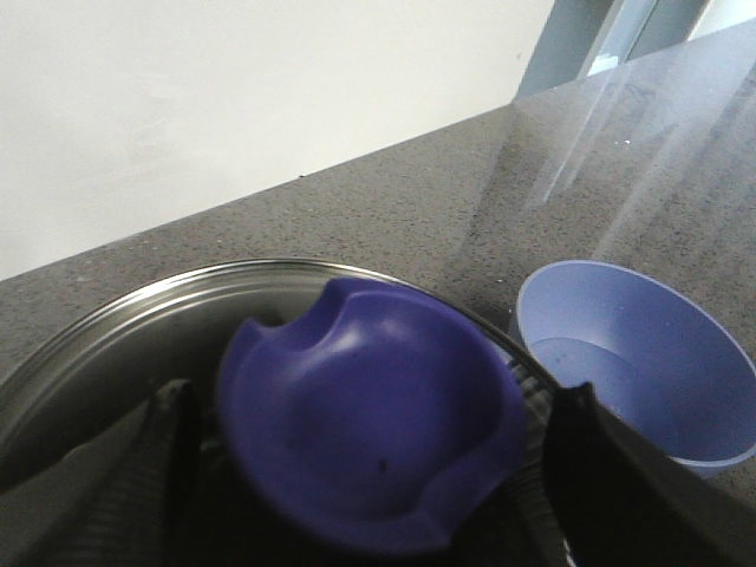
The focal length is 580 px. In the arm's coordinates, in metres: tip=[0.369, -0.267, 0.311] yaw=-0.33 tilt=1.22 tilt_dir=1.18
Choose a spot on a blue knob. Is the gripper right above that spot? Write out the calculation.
Blue knob: at (372, 414)
Going straight down, the gripper lands at: (376, 427)
Offset right in the image ≈ 0.000 m
Offset up in the image ≈ 0.004 m
Image right, in the arm's axes = (cos(yaw), sin(yaw)) = (cos(-0.33), sin(-0.33)) = (0.946, -0.324)
Image up, in the arm's axes = (-sin(yaw), cos(yaw)) = (0.324, 0.946)
Move = offset right × image right + offset up × image up = 0.000 × (0.946, -0.324) + 0.004 × (0.324, 0.946) = (0.001, 0.004) m
Target = tip + move = (0.369, -0.267) + (0.001, 0.004) = (0.370, -0.263) m
Length of the move = √(0.001² + 0.004²) = 0.004 m
Lined up (within 0.02 m)? 0.004 < 0.02, so yes
